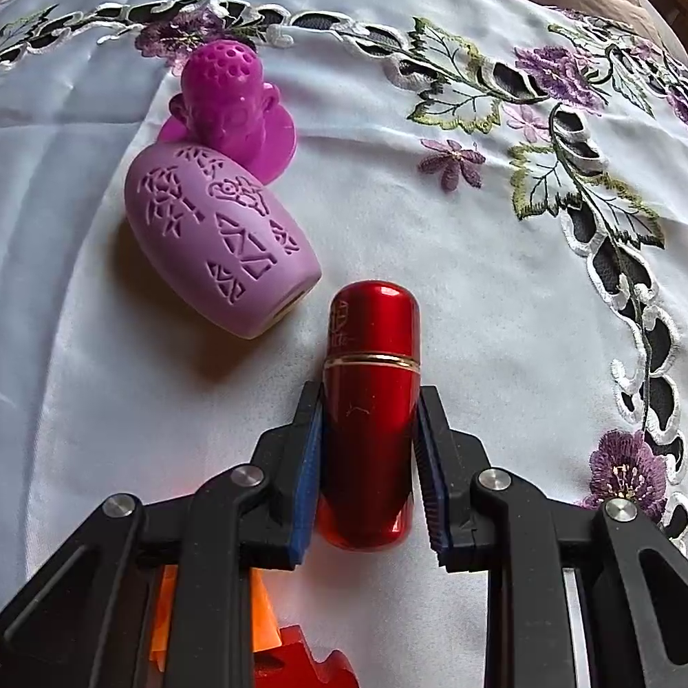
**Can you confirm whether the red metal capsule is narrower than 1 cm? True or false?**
false

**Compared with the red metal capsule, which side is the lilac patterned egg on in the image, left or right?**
left

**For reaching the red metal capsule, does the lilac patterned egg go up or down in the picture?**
down

